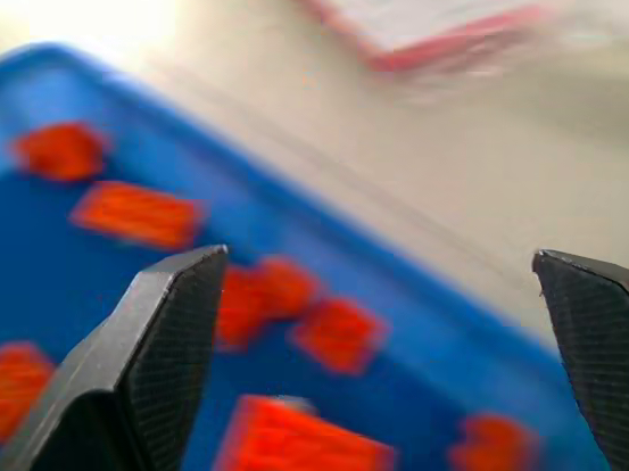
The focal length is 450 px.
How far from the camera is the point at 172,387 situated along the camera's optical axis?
0.228 ft

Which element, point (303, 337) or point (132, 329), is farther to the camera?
point (303, 337)

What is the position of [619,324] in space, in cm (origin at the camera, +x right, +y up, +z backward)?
(5.0, -1.5, -7.2)

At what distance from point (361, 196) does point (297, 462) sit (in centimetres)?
15.8

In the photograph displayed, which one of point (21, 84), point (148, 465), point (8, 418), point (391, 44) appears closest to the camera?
point (148, 465)

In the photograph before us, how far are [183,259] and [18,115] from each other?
0.753ft

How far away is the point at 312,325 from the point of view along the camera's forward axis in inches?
8.34

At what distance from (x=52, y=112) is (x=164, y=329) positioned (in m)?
0.24

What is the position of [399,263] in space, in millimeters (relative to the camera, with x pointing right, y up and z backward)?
(41, -13, -213)

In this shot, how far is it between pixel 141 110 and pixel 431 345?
0.21 meters

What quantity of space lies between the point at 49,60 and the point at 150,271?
0.783ft

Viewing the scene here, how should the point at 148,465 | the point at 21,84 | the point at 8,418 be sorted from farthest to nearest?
the point at 21,84 > the point at 8,418 > the point at 148,465

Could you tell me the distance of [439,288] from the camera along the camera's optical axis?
8.17 inches

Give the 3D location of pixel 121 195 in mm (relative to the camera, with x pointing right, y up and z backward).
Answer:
(-103, 22, -239)

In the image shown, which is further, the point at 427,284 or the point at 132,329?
the point at 427,284

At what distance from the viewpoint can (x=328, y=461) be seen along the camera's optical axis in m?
0.17

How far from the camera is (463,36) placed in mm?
383

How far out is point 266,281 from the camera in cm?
21.8

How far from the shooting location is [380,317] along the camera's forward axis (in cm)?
21.6

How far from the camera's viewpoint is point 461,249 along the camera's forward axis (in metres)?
0.26

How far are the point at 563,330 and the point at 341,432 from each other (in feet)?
0.35

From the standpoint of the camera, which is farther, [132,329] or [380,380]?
[380,380]

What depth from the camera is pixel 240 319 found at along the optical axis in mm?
209
